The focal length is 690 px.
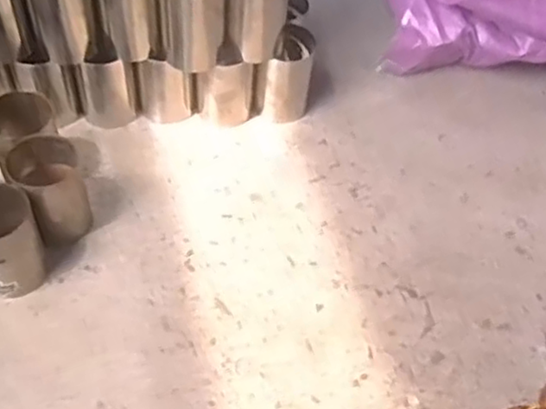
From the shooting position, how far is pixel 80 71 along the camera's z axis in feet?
3.38

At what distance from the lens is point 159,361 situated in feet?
2.81

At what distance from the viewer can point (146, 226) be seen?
982 mm

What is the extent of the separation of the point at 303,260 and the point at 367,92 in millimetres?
379

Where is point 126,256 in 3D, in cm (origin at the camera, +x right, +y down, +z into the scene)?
(-20.2, 7.2, 94.8)

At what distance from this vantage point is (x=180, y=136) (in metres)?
1.10

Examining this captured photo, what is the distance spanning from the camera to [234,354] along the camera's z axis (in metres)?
0.87

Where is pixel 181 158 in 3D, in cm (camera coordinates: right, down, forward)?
(-14.1, -7.0, 106.7)

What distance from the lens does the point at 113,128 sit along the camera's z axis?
109.9cm

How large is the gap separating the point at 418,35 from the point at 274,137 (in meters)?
0.30

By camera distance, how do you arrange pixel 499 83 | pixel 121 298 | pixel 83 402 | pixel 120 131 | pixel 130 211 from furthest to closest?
pixel 499 83 → pixel 120 131 → pixel 130 211 → pixel 121 298 → pixel 83 402

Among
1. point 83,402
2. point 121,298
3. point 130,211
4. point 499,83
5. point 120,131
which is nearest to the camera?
point 83,402

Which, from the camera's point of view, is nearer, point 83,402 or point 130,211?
point 83,402

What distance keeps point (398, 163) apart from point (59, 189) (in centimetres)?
51.8

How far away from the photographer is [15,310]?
2.908ft

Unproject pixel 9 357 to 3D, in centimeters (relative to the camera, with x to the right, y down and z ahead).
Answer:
(-32.8, 19.0, 85.0)

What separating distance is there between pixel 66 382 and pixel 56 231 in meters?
0.20

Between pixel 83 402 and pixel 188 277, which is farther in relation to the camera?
pixel 188 277

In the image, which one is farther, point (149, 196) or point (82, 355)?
point (149, 196)

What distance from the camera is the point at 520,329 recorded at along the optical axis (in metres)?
0.92

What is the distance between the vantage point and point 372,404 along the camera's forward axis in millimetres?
841

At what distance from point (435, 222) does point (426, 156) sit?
0.418ft

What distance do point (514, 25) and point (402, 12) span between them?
0.595ft
